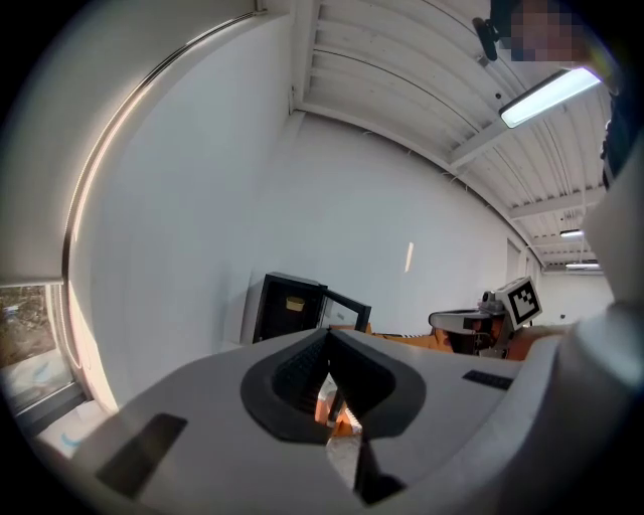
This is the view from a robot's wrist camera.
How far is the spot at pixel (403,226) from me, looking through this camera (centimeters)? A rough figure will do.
About 146 cm from the camera.
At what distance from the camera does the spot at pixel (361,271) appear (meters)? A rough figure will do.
The depth is 1.36 m.
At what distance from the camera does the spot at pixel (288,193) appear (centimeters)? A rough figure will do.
130 cm, roughly.
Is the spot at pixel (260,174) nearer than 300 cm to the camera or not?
yes
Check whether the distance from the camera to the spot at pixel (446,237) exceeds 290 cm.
no
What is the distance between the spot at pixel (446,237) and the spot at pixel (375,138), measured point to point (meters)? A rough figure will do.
roughly 1.47 m
